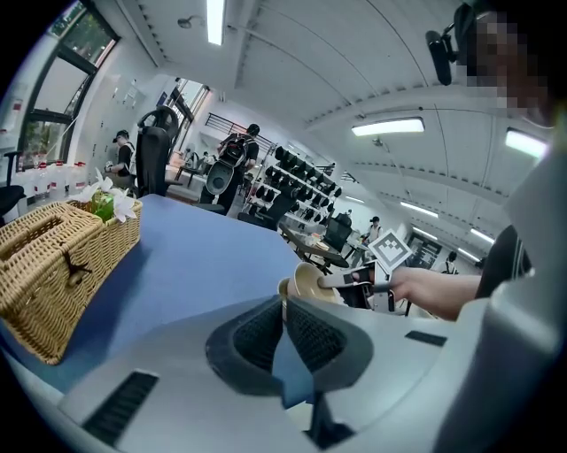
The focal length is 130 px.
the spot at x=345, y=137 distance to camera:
2.59 m.
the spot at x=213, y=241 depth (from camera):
0.40 m.
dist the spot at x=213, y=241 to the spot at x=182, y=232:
0.10 m.
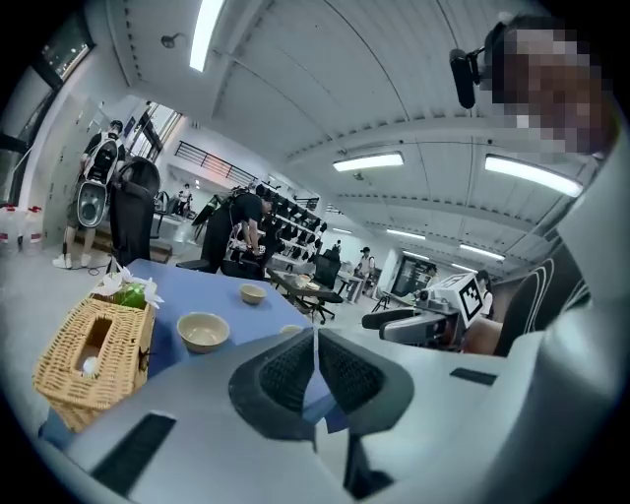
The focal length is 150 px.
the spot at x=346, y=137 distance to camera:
1.93 m.
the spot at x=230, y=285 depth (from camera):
0.64 m.
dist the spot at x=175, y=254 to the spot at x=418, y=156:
4.69 m.
